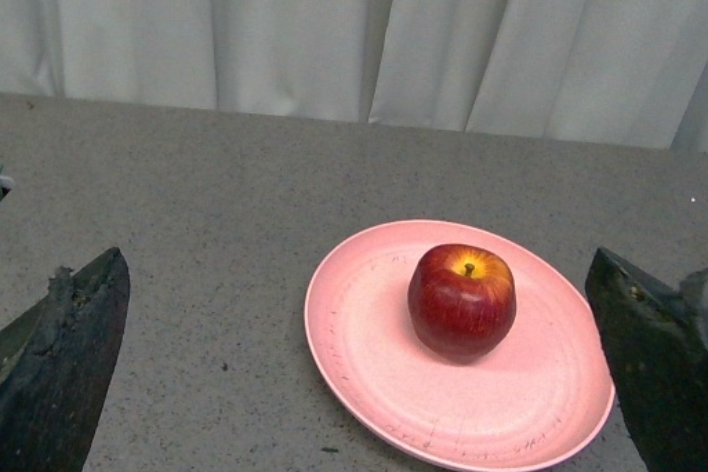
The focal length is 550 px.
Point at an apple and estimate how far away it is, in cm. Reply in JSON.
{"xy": [460, 294], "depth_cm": 37.6}
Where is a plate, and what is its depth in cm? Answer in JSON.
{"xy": [515, 411], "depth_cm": 38.0}
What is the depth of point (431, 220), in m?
0.510
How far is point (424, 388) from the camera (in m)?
0.391
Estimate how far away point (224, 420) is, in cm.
37.0
